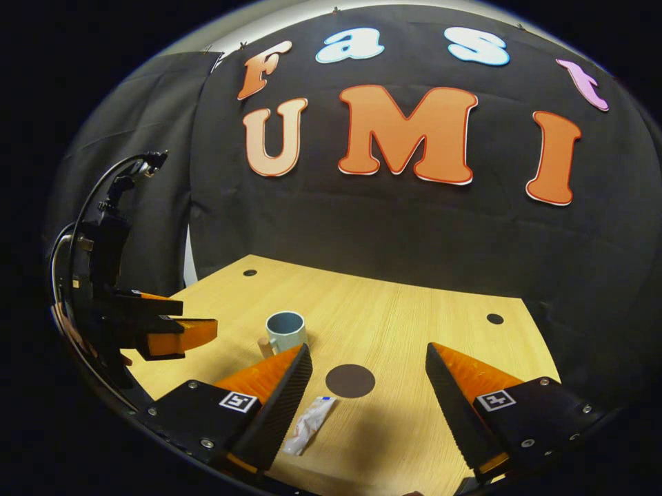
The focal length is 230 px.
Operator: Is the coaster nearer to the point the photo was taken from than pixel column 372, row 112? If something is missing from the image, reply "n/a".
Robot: Yes.
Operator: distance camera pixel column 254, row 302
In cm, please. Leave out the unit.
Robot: 54.1
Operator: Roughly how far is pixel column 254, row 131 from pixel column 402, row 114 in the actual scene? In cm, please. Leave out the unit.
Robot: 40.7
